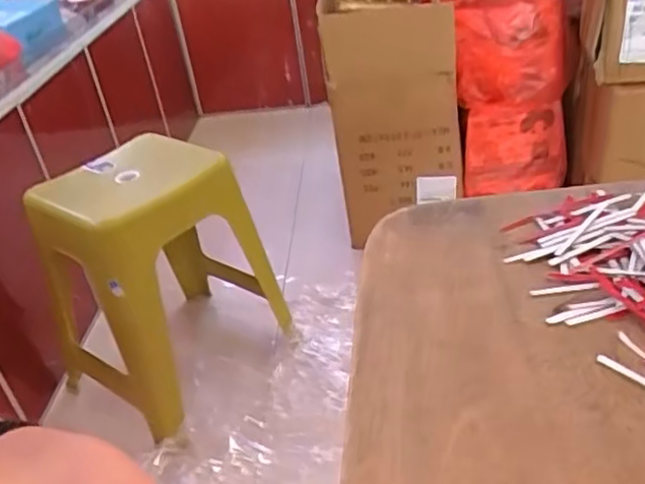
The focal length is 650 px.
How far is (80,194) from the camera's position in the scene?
4.163 feet

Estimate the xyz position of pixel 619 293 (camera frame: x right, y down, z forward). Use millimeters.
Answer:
(172, 30, 368)

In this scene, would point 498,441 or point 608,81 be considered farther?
point 608,81

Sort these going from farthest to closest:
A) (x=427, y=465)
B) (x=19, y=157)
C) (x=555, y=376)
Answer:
(x=19, y=157)
(x=555, y=376)
(x=427, y=465)

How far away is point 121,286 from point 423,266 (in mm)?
780

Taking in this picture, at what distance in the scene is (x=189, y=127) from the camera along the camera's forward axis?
269.5cm

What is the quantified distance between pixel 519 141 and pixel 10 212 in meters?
1.254

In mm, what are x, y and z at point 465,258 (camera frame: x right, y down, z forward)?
(95, 11, 425)

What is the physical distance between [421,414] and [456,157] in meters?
1.388

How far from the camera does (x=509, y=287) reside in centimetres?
39.6

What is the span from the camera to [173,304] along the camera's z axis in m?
1.641

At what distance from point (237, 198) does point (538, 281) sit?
926 mm

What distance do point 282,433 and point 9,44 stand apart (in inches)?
37.01

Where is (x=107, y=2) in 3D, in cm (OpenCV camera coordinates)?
(-63.5, -70.6, 194.7)

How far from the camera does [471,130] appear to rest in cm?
161.8

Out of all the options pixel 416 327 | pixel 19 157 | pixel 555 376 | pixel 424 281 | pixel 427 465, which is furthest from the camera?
pixel 19 157

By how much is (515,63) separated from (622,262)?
121.5 centimetres

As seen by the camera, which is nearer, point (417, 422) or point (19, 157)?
point (417, 422)

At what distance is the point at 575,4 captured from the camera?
1642 millimetres

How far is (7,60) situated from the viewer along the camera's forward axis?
4.391ft

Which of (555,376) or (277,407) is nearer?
(555,376)

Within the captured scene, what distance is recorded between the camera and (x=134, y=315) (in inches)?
44.23

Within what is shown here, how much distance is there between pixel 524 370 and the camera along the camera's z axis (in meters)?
0.338
